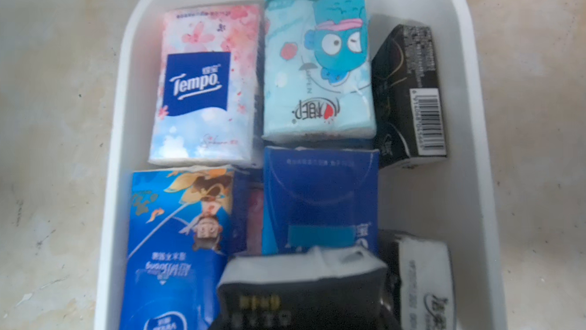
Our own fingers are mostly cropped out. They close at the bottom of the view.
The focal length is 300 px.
Prompt: how much distance between gripper fingers and the black packet near (406, 83)
A rough figure will do. Don't use digits.
Response: eleven centimetres

Prompt: Robot, how far forward along the tool axis is the blue packet near (186, 204) from your fingertips? A rough figure will do. Don't use digits.
Response: four centimetres

Prompt: Gripper needs to go left or right to reach the blue packet near (186, 204)?
Response: left

